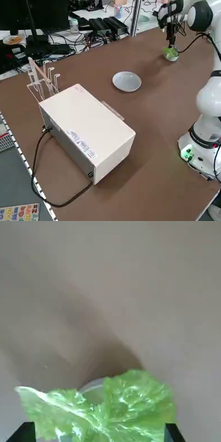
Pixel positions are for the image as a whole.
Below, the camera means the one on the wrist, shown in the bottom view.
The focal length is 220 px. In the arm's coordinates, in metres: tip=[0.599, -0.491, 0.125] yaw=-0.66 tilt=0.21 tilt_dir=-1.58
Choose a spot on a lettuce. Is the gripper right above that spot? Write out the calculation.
Lettuce: at (106, 414)
Spot straight below the gripper: (95, 366)
Offset right in the picture ≈ 0.008 m
Offset up in the picture ≈ -0.024 m
Picture right, in the arm's axes = (cos(yaw), sin(yaw)) = (cos(-0.66), sin(-0.66)) = (0.790, -0.613)
Picture up, in the arm's axes = (-sin(yaw), cos(yaw)) = (0.613, 0.790)
Move = offset right × picture right + offset up × picture up = 0.008 × (0.790, -0.613) + (-0.024) × (0.613, 0.790) = (-0.008, -0.024) m
New position = tip + move = (0.599, -0.491) + (-0.008, -0.024) = (0.591, -0.515) m
Distance to move = √((-0.008)² + (-0.024)²) = 0.025 m
Lined up (within 0.02 m)? 0.025 ≥ 0.02, so no
